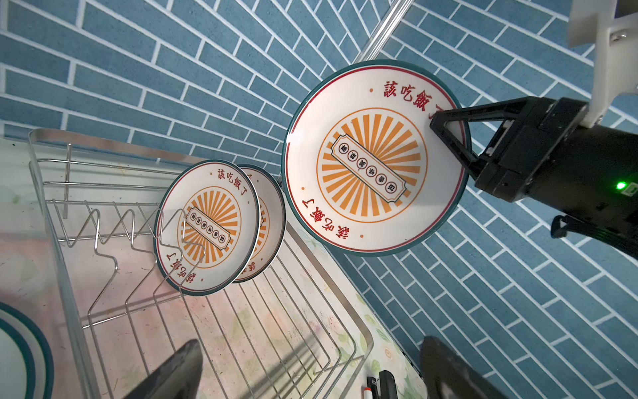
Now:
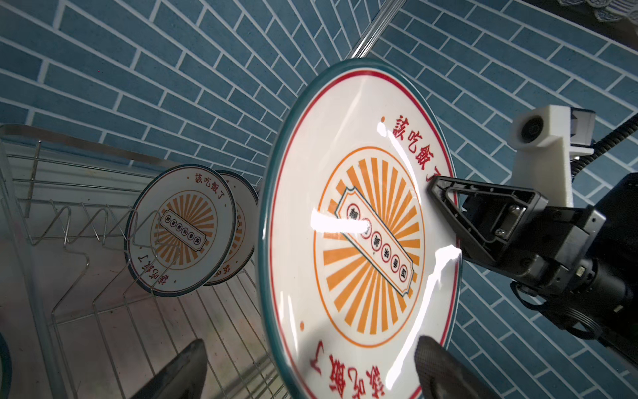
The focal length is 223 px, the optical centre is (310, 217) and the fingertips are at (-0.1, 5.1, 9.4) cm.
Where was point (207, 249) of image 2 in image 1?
[232, 247]
